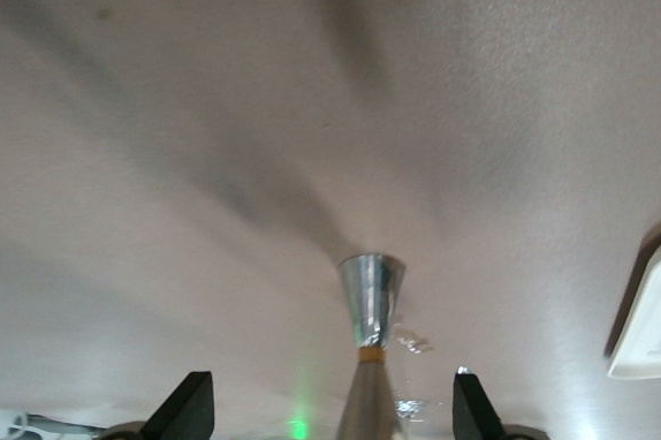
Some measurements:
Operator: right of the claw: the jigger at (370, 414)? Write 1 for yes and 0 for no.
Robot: 1
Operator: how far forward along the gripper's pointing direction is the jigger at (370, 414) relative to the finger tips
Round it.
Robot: 4 cm
